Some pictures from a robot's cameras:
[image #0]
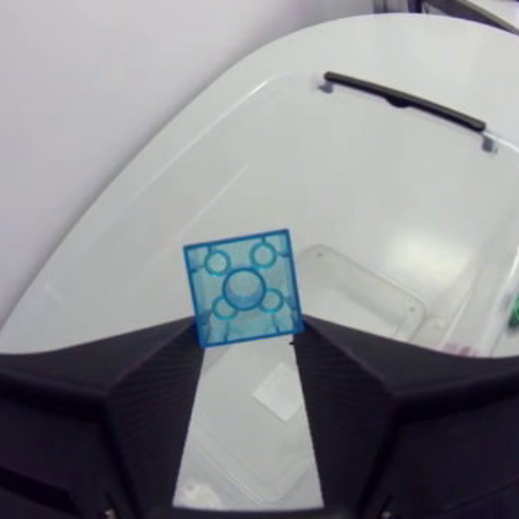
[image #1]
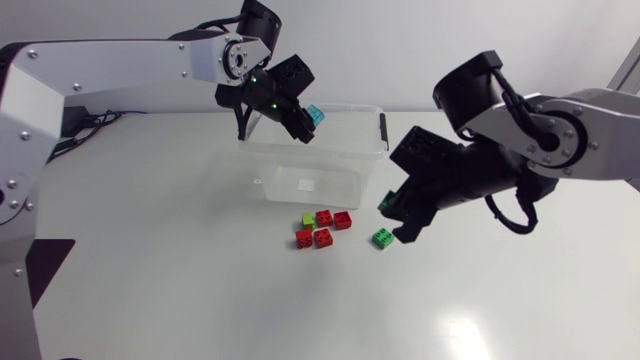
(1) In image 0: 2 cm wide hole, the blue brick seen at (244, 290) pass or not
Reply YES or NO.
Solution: NO.
